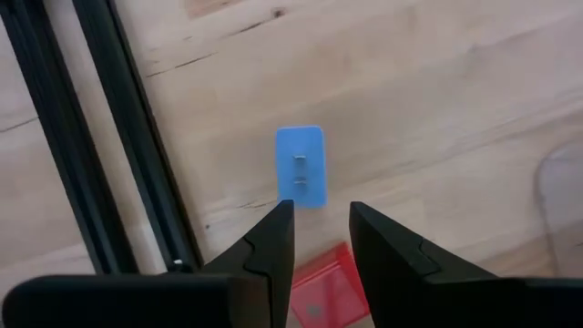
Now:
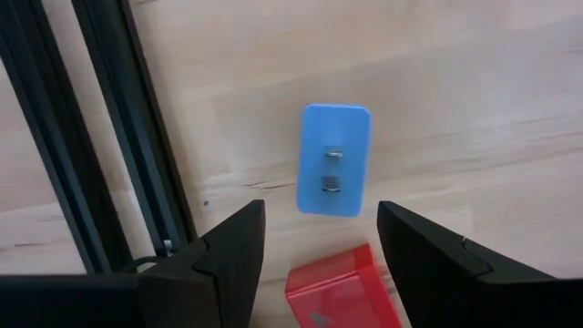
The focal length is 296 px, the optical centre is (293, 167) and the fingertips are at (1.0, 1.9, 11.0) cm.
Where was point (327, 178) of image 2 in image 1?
[297, 177]
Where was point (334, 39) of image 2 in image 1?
[297, 85]
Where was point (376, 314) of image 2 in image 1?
[360, 298]
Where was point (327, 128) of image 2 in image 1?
[293, 144]
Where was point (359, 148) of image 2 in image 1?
[317, 154]
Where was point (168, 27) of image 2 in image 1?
[171, 92]
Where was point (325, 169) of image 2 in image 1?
[295, 172]
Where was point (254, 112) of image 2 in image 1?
[241, 147]
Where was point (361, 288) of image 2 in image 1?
[344, 276]
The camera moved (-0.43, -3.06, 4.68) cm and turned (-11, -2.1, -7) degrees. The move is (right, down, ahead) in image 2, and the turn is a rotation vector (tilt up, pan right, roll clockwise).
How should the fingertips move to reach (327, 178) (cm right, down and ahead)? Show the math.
Match in image 1: (297, 177)
Lens distortion: small
Without the rotation = (297, 177) rotated by (11, 2.1, 7) degrees = (310, 121)
Disparity in y = 121 - 178 = -57 px
Pixels from centre = 121 - 167 = -46 px
Depth = (focal length · move down - pixels from centre · move ahead) / disparity = (296 · (-3.06) - (-46) · 4.68) / (-57) = (-905.76 - (-215.28)) / (-57) = -690.48 / (-57) = 12.1 cm
Right of the camera = (x - centre x) · depth / focal length = (327 - 293) · 12.1 / 296 = 1.4 cm
Down from the camera = (y - centre y) · depth / focal length = (178 - 167) · 12.1 / 296 = 0.4 cm
From the fingertips = (right, down, depth) - fingertips = (1.4, 0.4, 12.1) - (1.0, 1.9, 11.0) = (0.4, -1.5, 1.1) cm
If I closed now, would that point be between the fingertips? no
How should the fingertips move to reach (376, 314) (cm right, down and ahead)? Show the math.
Match in image 1: (360, 298)
Lens distortion: small
Without the rotation = (360, 298) rotated by (11, 2.1, 7) degrees = (355, 243)
Disparity in y = 243 - 314 = -71 px
Pixels from centre = 243 - 167 = 76 px
Depth = (focal length · move down - pixels from centre · move ahead) / disparity = (296 · (-3.06) - 76 · 4.68) / (-71) = (-905.76 - 355.68) / (-71) = -1261.44 / (-71) = 17.8 cm
Right of the camera = (x - centre x) · depth / focal length = (376 - 293) · 17.8 / 296 = 5.0 cm
Down from the camera = (y - centre y) · depth / focal length = (314 - 167) · 17.8 / 296 = 8.8 cm
From the fingertips = (right, down, depth) - fingertips = (5.0, 8.8, 17.8) - (1.0, 1.9, 11.0) = (4.0, 6.9, 6.8) cm
If I closed now, would that point be between the fingertips? no
